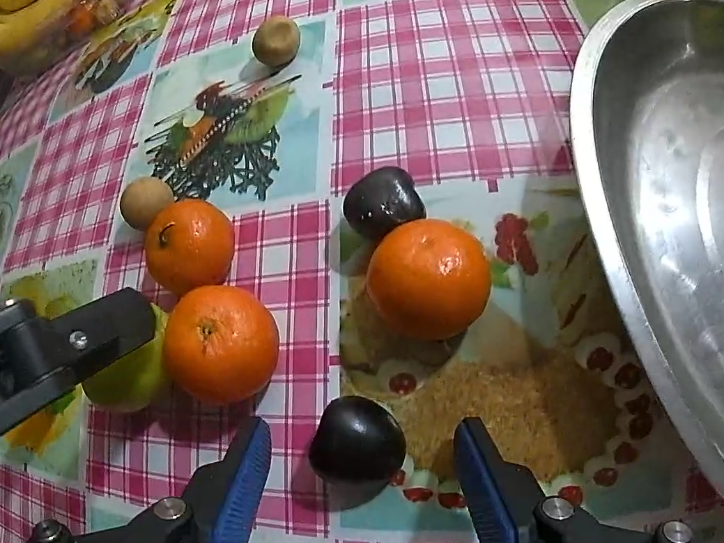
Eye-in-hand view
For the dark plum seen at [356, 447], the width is 2.7 centimetres.
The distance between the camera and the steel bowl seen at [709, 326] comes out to 11.1 centimetres.
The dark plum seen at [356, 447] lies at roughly 11.6 centimetres from the camera.
